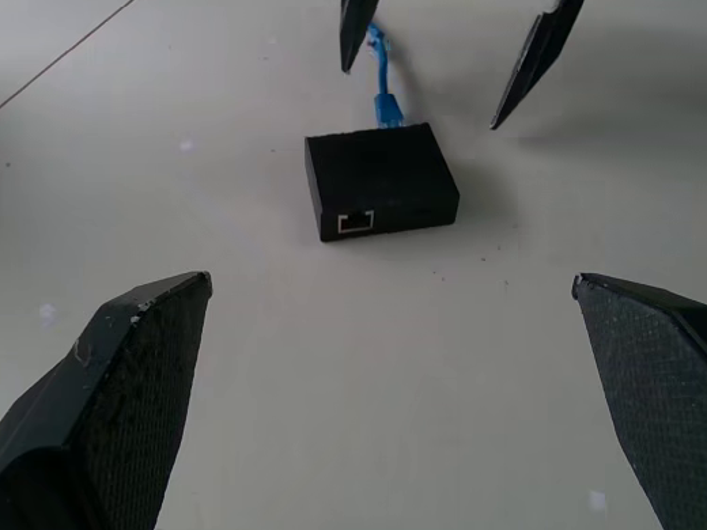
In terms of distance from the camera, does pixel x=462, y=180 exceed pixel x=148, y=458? yes
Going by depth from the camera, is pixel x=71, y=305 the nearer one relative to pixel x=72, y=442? no
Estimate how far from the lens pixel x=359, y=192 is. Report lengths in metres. 0.213
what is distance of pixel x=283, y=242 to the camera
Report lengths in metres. 0.215
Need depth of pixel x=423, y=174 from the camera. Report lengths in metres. 0.220
